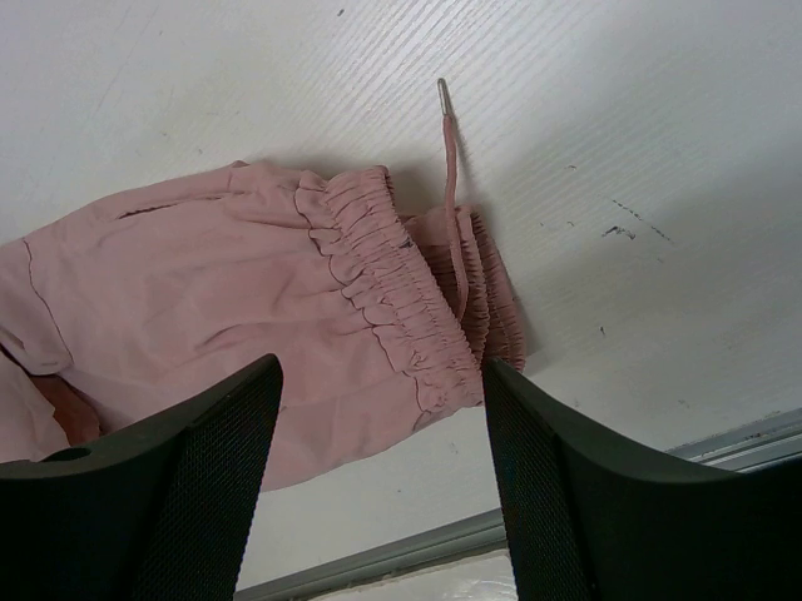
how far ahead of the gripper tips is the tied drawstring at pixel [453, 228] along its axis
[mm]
Roughly 106 millimetres

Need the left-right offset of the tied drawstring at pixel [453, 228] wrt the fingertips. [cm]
Right: 3.2 centimetres

